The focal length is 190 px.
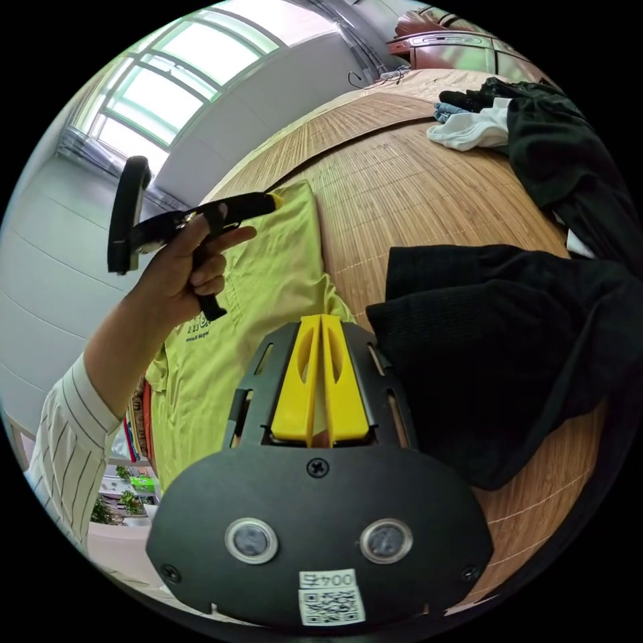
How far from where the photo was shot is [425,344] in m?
0.077

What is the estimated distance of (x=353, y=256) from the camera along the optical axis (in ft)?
0.608

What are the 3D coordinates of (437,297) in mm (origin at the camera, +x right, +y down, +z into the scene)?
(55, -14, 78)

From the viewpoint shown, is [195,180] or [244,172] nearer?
[244,172]

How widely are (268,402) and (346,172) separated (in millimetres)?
329

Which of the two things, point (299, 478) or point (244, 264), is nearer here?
point (299, 478)

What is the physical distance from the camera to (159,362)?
398 millimetres

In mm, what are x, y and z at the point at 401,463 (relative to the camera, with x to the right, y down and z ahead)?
(24, 41, 44)

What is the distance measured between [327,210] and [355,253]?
98 millimetres

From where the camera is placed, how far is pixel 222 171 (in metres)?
1.342

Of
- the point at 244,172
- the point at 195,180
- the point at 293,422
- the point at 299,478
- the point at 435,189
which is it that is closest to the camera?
the point at 299,478

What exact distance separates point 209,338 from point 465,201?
0.413 metres

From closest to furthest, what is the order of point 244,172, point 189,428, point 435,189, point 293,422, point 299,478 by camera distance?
point 299,478
point 293,422
point 435,189
point 189,428
point 244,172

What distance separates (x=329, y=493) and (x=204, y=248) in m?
0.202

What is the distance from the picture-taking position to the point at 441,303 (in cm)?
7.7

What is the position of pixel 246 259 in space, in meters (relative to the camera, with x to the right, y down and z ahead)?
(-0.126, -0.111, 0.283)

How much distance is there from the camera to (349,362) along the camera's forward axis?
3.42 inches

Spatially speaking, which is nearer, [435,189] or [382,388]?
[382,388]

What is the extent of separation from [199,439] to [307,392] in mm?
299

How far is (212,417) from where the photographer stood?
0.756 ft

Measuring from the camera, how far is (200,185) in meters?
1.443

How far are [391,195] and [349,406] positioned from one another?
229 mm

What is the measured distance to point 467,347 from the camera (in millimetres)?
71
